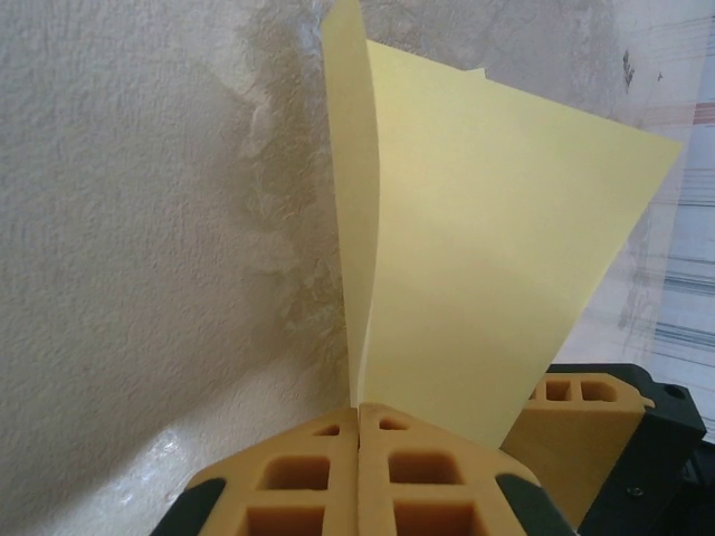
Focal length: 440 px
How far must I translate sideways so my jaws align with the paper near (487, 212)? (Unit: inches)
1.4 inches right
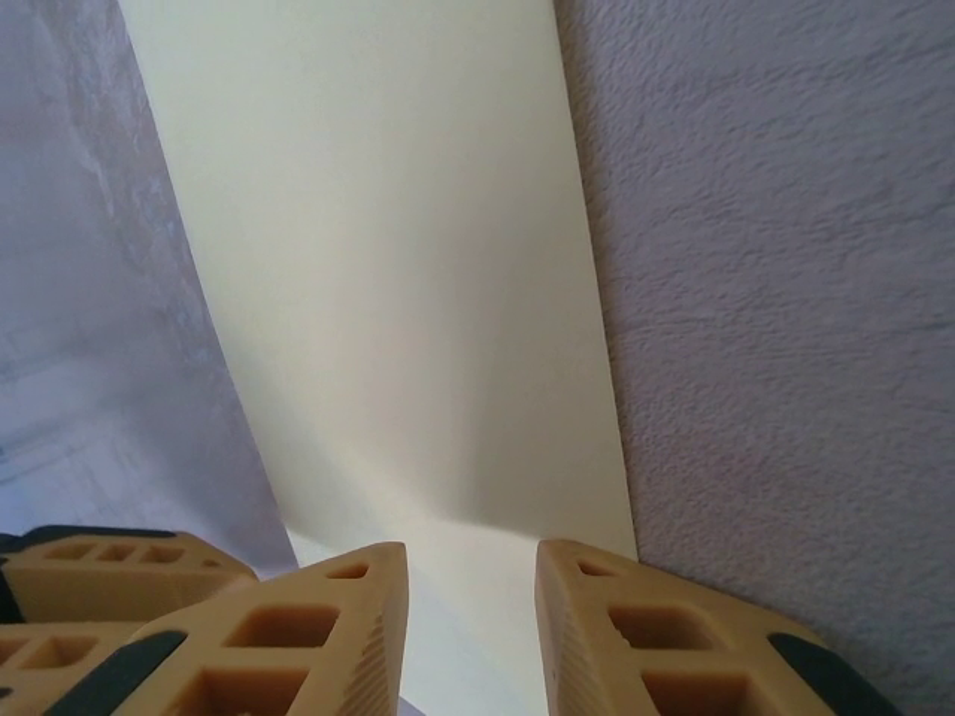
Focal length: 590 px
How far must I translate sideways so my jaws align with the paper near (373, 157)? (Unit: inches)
0.6 inches left
